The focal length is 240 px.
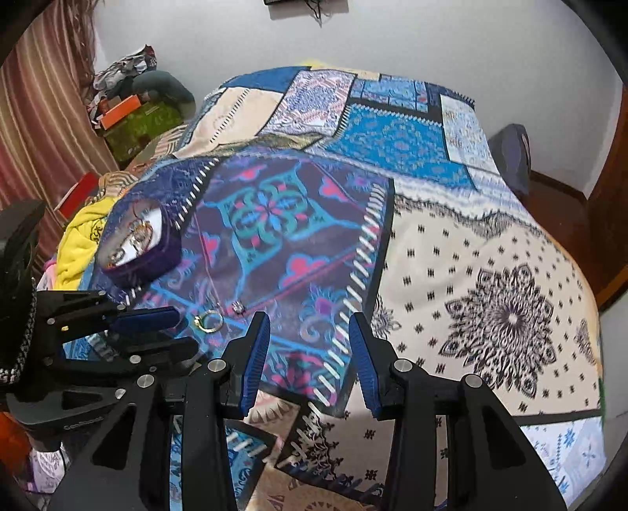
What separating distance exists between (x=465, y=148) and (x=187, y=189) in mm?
515

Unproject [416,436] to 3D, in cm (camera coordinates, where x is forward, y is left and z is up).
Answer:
(4.6, -2.9, -4.6)

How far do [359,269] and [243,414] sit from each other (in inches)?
5.51

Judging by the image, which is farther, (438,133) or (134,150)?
(134,150)

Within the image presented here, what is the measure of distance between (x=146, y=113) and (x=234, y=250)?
1.622 meters

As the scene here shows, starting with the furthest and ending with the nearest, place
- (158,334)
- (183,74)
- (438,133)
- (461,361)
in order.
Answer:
(183,74) → (438,133) → (158,334) → (461,361)

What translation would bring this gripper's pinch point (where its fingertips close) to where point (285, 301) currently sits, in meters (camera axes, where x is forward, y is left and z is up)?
(0.055, 0.017, 0.005)

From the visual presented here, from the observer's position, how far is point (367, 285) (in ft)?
0.590

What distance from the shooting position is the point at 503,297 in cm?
12.6

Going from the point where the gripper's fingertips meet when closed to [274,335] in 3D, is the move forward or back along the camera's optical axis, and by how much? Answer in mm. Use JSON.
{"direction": "forward", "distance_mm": 44}

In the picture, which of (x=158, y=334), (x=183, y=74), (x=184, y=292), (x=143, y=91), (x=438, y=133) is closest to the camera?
(x=158, y=334)

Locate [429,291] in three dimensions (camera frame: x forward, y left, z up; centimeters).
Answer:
(16.5, -9.3, -2.4)

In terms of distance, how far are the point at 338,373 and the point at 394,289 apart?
0.243ft

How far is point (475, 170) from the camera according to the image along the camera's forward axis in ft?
1.140

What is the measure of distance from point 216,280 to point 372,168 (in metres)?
0.243

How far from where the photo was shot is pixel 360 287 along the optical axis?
0.590 feet

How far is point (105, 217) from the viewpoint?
41.6 centimetres

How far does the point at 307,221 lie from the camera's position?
202mm

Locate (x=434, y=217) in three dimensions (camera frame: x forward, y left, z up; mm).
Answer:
(192, -114, 38)

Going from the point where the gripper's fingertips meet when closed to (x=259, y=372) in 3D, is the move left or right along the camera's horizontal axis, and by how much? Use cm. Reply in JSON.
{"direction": "left", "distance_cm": 2.0}

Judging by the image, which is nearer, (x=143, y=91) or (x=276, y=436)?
(x=276, y=436)

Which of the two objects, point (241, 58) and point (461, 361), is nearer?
point (461, 361)

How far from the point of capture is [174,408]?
0.062 meters

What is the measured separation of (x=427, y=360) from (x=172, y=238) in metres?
0.237

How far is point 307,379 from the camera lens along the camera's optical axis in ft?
0.491

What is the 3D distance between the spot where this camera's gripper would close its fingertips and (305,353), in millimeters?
45

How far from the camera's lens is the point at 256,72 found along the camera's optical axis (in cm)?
57.1
